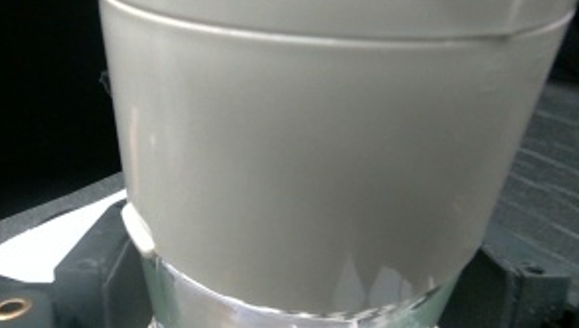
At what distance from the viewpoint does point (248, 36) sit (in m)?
0.045

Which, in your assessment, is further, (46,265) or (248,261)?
(46,265)

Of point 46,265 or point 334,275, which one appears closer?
point 334,275

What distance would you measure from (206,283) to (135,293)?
21 mm

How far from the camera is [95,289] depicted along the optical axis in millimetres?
64

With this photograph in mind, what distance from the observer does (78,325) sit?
0.065 m

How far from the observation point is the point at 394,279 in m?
0.064

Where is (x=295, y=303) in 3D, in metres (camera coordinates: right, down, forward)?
(0.001, 0.021, 0.063)

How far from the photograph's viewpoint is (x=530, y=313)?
0.075 metres

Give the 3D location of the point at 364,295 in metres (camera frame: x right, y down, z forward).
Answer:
(0.011, 0.020, 0.064)

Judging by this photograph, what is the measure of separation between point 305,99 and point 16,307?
53mm

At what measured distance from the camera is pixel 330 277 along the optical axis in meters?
0.060

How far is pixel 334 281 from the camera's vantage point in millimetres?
61

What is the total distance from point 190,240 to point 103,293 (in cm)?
1.8

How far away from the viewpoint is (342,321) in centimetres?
6.7

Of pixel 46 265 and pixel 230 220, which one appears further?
pixel 46 265

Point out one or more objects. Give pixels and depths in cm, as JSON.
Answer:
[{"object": "grey lid", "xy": [325, 105], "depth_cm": 4.8}]
